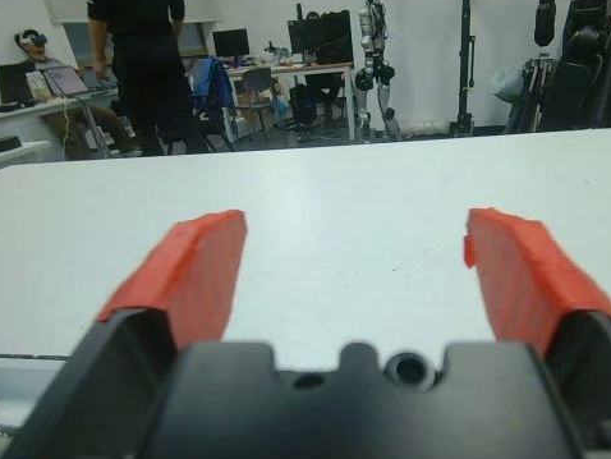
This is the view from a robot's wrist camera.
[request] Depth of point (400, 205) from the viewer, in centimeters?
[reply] It's about 39.0 centimeters away.
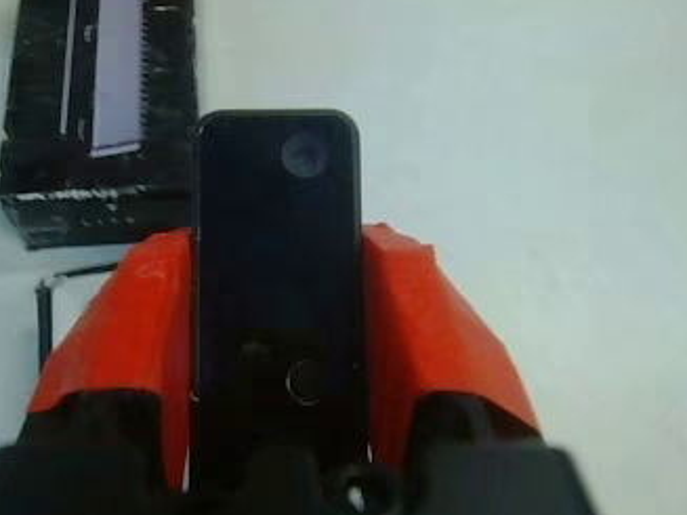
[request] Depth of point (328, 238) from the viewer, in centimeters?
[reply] It's about 10.9 centimeters away.
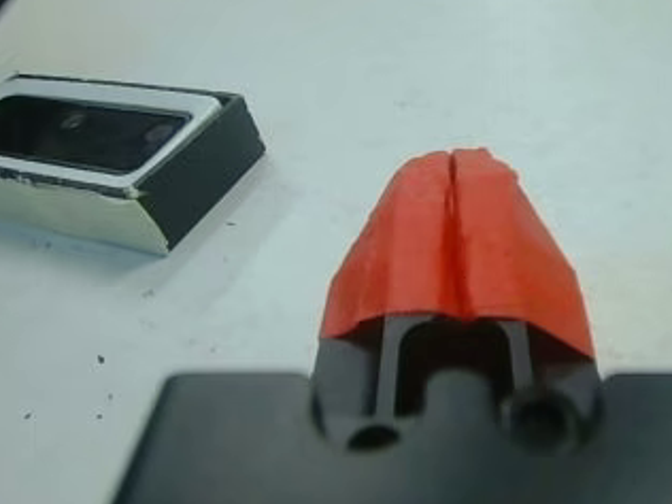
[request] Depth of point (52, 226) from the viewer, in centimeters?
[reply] It's about 20.7 centimeters away.
